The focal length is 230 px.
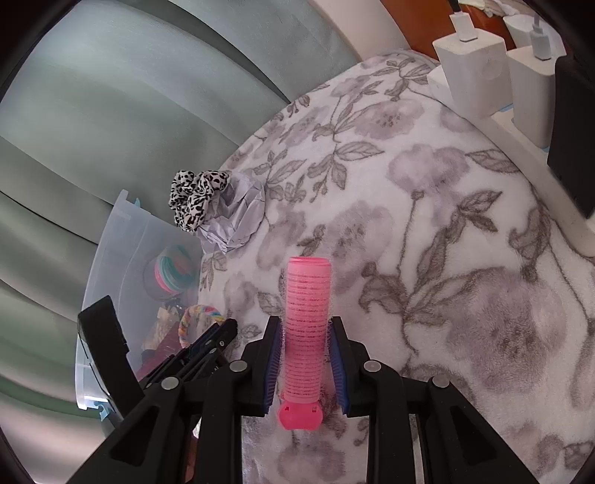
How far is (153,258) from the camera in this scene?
0.253m

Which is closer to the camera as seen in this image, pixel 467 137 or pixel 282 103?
pixel 467 137

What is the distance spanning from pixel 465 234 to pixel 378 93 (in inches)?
7.13

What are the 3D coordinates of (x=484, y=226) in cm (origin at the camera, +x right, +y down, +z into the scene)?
(9.9, -1.9, 9.3)

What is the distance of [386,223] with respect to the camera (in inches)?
5.40

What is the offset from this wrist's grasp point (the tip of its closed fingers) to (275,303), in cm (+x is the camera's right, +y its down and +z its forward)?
(-2.3, -0.3, 5.3)

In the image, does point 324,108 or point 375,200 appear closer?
point 375,200

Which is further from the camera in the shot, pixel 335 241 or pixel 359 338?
pixel 335 241

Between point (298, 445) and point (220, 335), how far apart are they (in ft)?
0.372

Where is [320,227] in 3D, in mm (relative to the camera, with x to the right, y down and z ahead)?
(15, -26, 175)

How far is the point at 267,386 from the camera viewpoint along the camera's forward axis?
73 mm

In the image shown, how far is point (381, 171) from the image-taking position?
0.151 m

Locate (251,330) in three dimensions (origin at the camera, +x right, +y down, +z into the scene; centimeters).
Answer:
(-4.5, 6.1, 19.2)

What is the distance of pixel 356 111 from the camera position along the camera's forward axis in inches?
7.57

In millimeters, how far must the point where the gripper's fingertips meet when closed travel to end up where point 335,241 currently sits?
65

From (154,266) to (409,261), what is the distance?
28.6 cm

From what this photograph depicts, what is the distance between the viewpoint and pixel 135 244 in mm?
232

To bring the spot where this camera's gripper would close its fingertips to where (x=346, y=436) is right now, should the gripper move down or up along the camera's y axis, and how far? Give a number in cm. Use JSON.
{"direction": "down", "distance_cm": 6.8}

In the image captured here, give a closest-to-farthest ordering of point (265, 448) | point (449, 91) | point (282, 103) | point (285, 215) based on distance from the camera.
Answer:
point (449, 91), point (265, 448), point (285, 215), point (282, 103)

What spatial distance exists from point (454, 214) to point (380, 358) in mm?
92

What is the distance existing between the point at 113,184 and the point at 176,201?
0.230m

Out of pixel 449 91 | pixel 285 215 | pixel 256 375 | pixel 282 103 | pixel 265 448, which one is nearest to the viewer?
pixel 256 375

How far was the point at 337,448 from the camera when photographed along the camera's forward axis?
0.343 ft

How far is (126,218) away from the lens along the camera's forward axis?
0.733 ft

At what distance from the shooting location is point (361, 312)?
0.130 m

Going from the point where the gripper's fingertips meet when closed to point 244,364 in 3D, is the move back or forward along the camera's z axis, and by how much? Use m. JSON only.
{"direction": "back", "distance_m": 0.052}

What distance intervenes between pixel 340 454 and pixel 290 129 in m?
0.339
